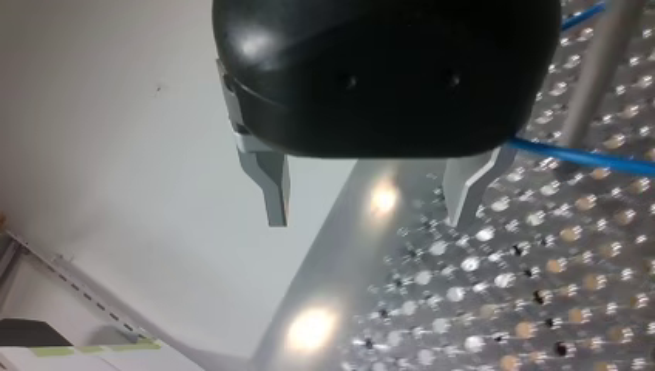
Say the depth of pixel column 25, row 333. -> About 0.970 m
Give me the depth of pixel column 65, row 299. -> About 1.193 m
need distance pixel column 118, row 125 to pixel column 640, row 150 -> About 1.288 m
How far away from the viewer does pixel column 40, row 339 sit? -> About 0.978 m
